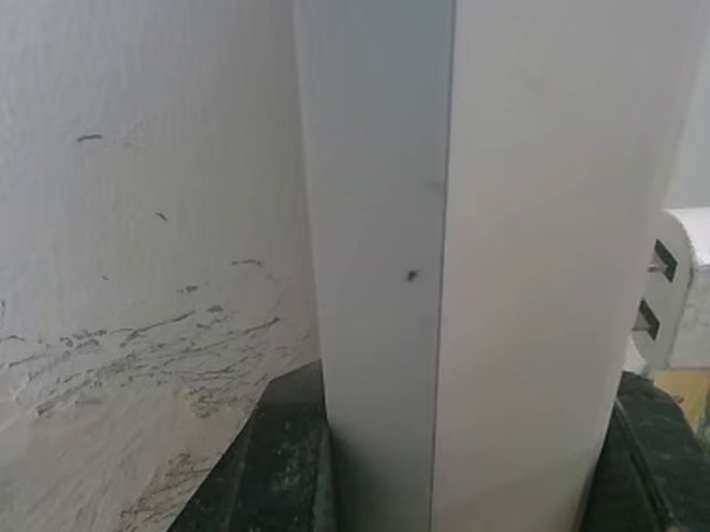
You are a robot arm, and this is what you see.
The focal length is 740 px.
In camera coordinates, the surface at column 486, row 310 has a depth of 0.060 m.
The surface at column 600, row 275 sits 0.060 m from the camera.
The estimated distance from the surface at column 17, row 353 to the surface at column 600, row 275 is 0.069 m.
